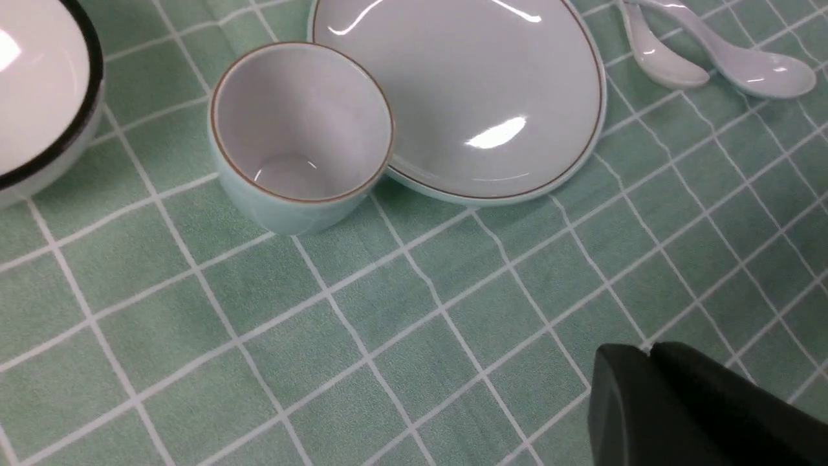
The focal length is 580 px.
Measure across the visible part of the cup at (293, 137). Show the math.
Physical size ≈ 7.1 cm
Edges: (213, 149), (393, 123)
Size in pixels = √((393 − 213)² + (149 − 123)²) = 182 px
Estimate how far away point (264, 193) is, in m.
0.214
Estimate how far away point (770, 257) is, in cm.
38.2
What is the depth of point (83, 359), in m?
0.248
